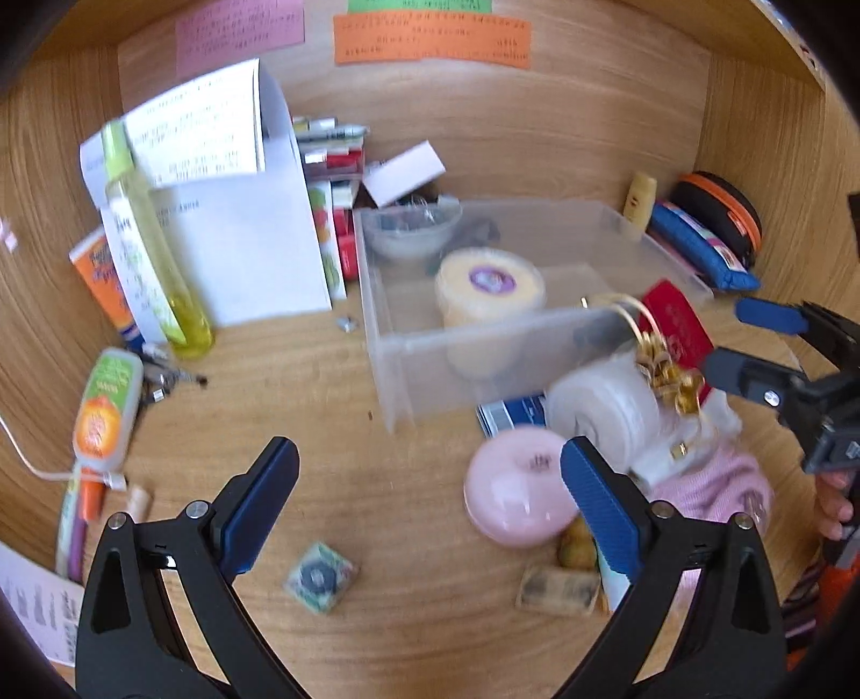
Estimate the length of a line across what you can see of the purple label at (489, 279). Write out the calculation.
Actual size ≈ 2.9 cm
Edge pixels: (469, 272), (515, 288)
Size in the image = √((515 − 469)² + (288 − 272)²) = 49 px
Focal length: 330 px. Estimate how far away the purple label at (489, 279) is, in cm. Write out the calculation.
Distance from the camera = focal length × actual size ÷ size in the image = 330 × 2.9 ÷ 49 = 19.5 cm
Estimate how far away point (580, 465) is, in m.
0.091
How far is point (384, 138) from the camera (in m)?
0.300
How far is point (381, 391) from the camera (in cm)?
16.5
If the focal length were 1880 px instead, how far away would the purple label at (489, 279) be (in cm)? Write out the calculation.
Distance from the camera = focal length × actual size ÷ size in the image = 1880 × 2.9 ÷ 49 = 111.3 cm
